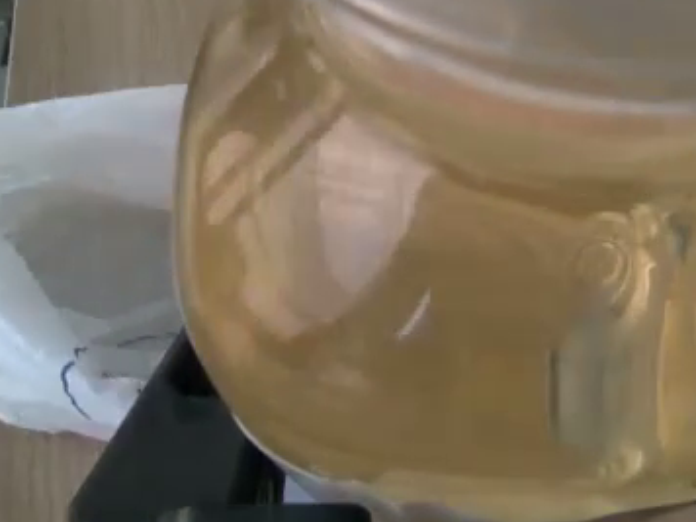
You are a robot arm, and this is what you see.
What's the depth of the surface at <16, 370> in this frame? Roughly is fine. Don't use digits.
two hundred ninety-five millimetres
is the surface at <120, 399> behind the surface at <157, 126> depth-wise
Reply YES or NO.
NO
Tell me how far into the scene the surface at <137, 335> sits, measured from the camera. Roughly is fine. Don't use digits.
three hundred seventy-eight millimetres
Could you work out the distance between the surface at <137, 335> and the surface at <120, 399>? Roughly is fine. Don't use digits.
ninety-two millimetres
